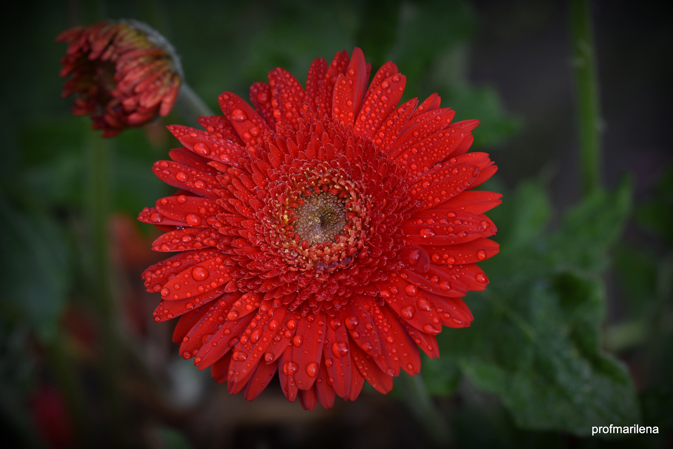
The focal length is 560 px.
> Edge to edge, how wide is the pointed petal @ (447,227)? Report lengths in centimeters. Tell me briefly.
For the pointed petal @ (447,227), the width is 0.9 centimeters.
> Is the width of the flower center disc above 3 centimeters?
No
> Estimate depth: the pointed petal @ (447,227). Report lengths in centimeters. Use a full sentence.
The photo places the pointed petal @ (447,227) at a depth of 14.0 centimeters.
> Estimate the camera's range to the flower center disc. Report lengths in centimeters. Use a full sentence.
In this image, the depth of the flower center disc is roughly 18.3 centimeters.
